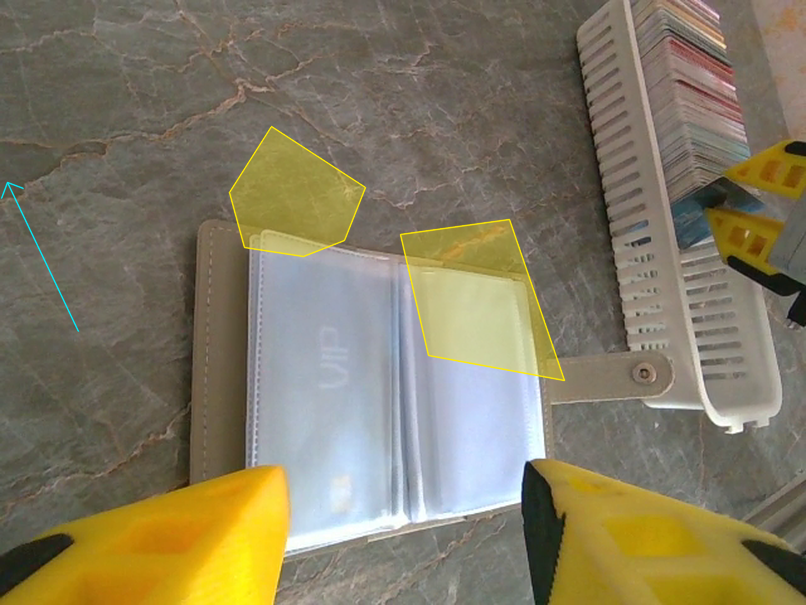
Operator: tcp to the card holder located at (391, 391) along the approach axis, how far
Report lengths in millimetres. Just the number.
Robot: 76
